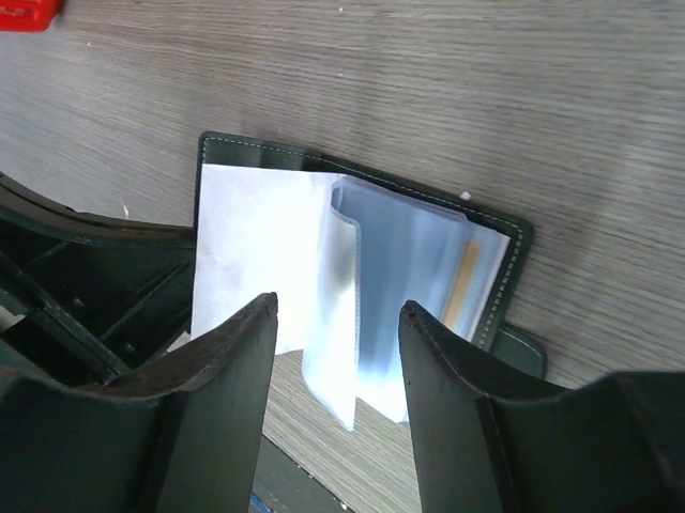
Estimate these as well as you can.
Estimate how far from the lens the spot at (x=391, y=492) is. (in mm)
216
Estimate how far from the lens the spot at (x=373, y=50) is. (in mm)
170
Estimate how far from the lens the spot at (x=352, y=96) is. (in mm)
181
Estimate how far from the lens the spot at (x=611, y=321) is. (in mm)
137
Estimate how far from the lens the spot at (x=126, y=300) is. (in mm)
179
Estimate how far from the lens the spot at (x=473, y=113) is. (in mm)
151
